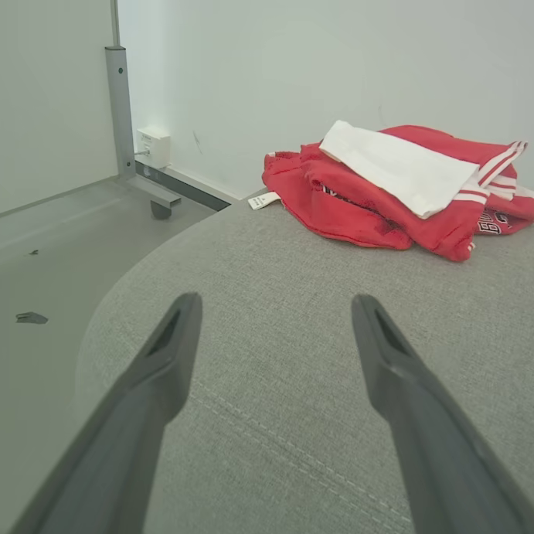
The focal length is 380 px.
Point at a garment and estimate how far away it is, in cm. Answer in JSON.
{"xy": [402, 186], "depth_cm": 32.7}
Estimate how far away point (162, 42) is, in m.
0.910
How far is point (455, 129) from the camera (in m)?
0.659
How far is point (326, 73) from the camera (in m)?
0.739
